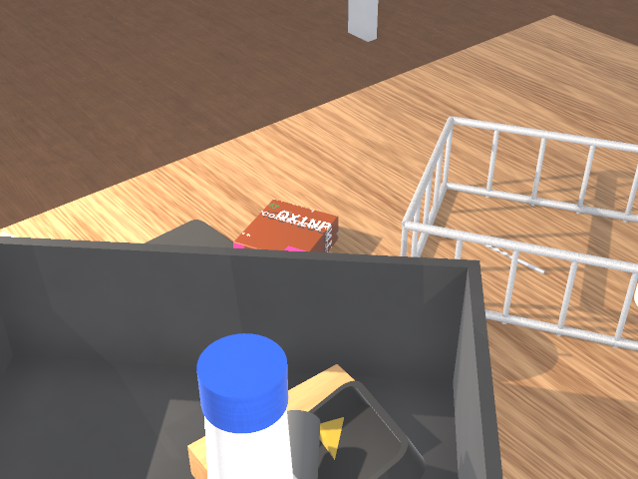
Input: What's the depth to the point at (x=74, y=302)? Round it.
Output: about 67 centimeters
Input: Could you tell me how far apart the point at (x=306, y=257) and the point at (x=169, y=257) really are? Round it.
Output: about 10 centimeters
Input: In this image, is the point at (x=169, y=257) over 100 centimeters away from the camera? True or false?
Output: false
